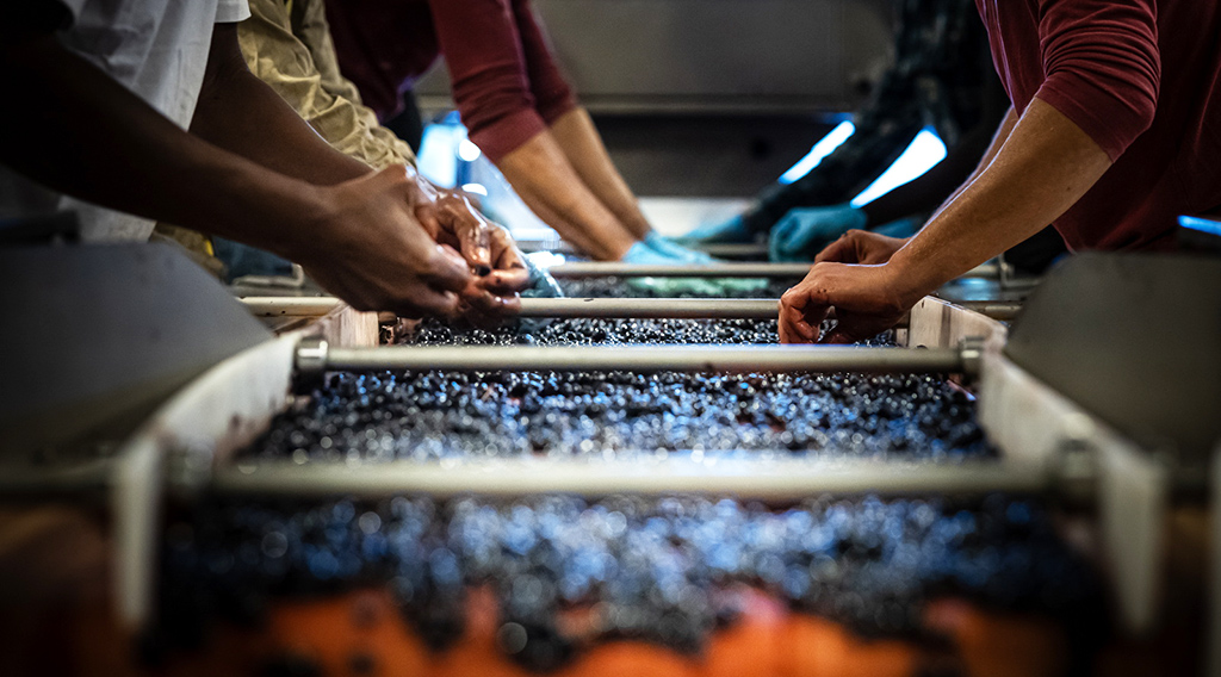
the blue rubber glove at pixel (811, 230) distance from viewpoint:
44.2 inches.
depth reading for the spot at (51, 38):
17.6 inches.
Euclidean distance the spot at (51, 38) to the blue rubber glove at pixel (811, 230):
33.8 inches.
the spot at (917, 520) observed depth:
13.7 inches.
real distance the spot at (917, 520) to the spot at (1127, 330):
5.4 inches.
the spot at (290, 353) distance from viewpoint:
18.5 inches.
